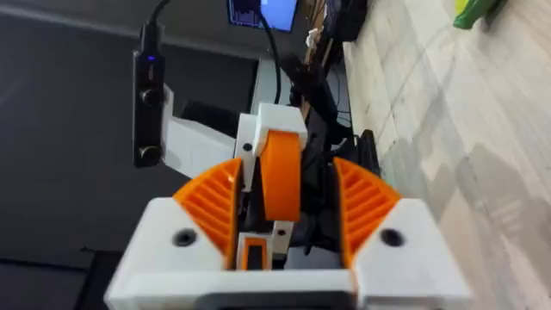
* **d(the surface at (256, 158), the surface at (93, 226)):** 2.3 m.
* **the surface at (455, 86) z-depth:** 0.3 m.
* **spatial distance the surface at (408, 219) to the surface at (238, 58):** 3.8 m.
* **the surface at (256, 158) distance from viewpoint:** 0.3 m.
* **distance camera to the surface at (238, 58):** 3.7 m.
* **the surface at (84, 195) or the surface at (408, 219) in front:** The surface at (408, 219).
